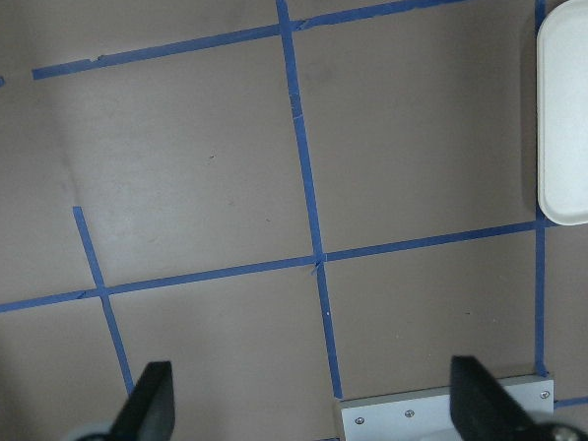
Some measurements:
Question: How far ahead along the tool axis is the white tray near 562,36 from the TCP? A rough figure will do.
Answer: about 29 cm

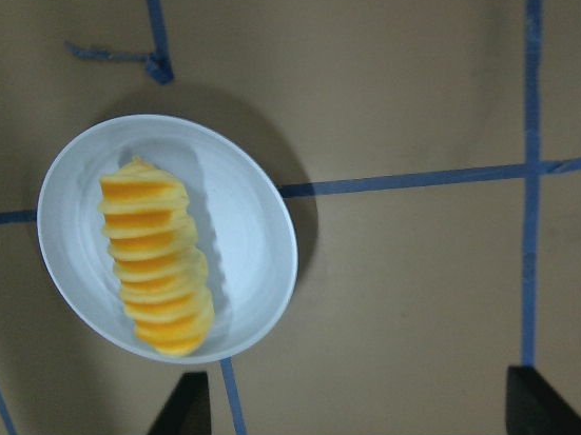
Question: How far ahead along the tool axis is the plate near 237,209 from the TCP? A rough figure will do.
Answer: about 21 cm

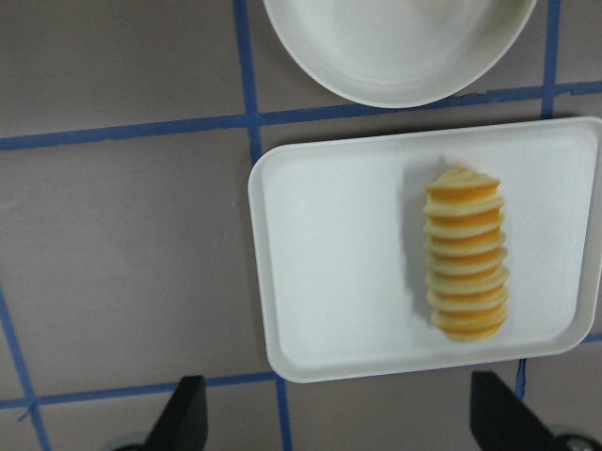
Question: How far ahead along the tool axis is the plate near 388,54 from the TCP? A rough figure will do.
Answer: about 19 cm

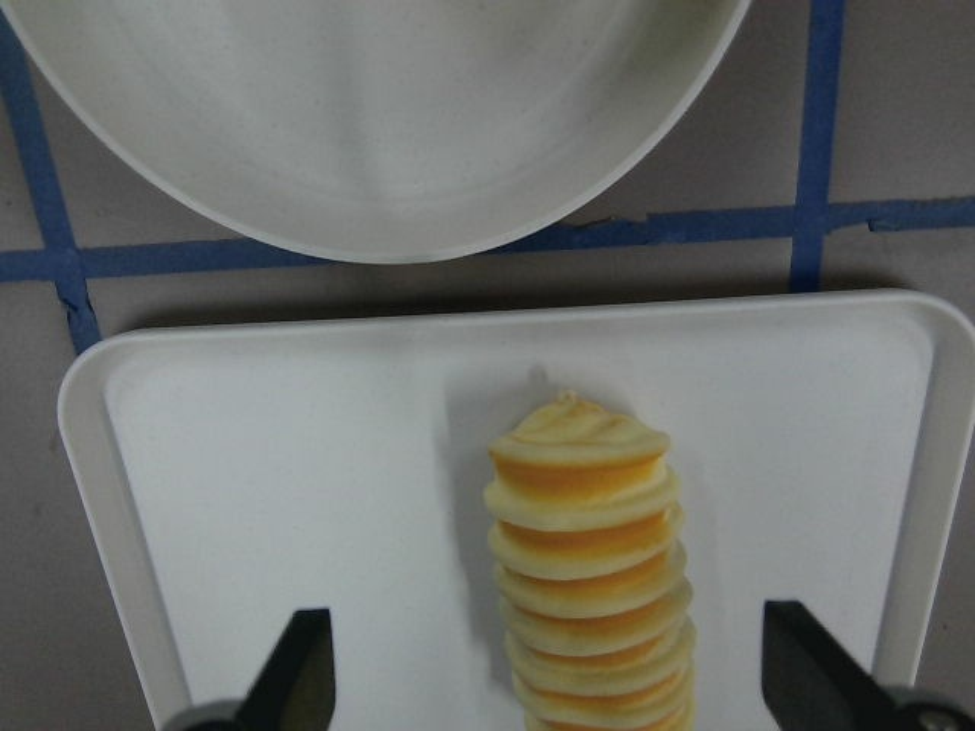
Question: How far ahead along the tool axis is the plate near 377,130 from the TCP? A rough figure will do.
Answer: about 6 cm

